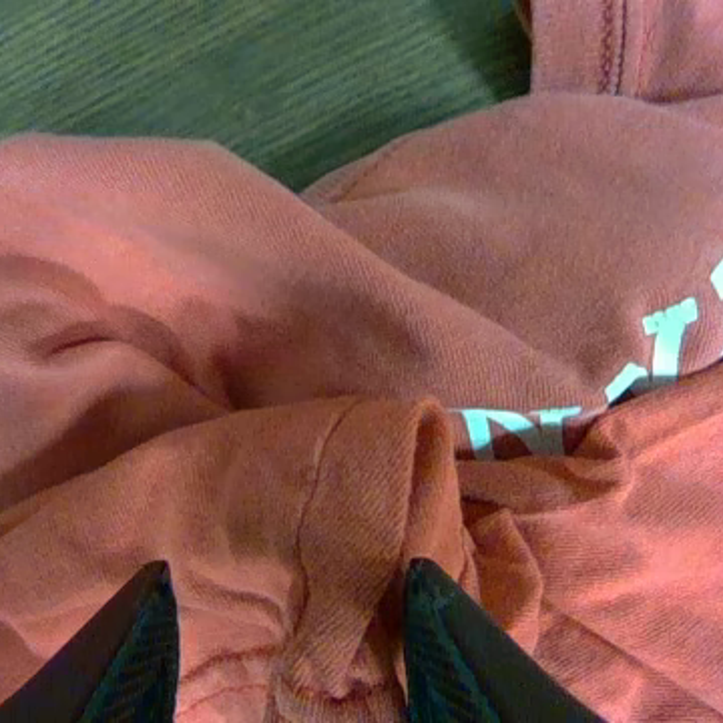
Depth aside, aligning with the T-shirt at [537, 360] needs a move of 0.042 metres right and 0.024 metres up.
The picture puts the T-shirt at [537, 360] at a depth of 0.111 metres.
